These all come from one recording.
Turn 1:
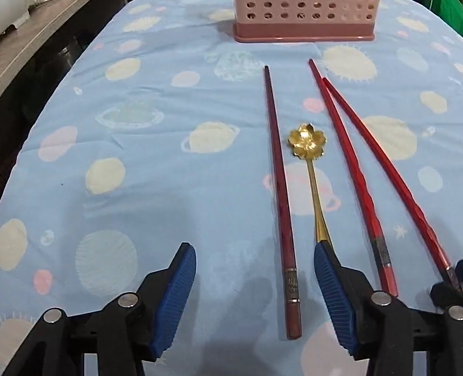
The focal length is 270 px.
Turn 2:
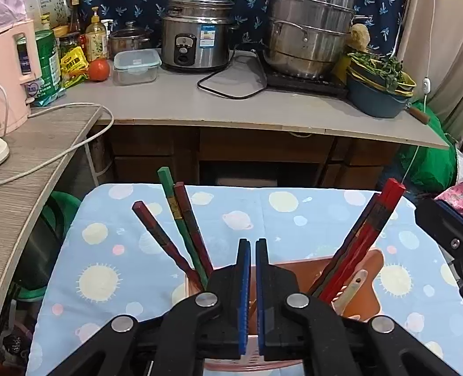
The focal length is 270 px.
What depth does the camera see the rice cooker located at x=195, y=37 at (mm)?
About 751 millimeters
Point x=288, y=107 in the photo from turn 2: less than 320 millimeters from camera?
No
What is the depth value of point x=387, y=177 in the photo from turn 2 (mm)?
About 996 millimeters
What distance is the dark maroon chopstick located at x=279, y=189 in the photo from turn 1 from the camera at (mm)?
About 178 millimeters
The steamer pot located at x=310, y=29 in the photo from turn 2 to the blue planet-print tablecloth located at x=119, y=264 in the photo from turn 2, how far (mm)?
About 747 millimeters
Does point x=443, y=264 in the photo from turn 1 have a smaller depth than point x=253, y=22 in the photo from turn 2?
Yes
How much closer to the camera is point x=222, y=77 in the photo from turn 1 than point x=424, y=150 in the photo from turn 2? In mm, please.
586 millimeters
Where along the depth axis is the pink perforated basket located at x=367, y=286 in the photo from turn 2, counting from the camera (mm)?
About 252 millimeters
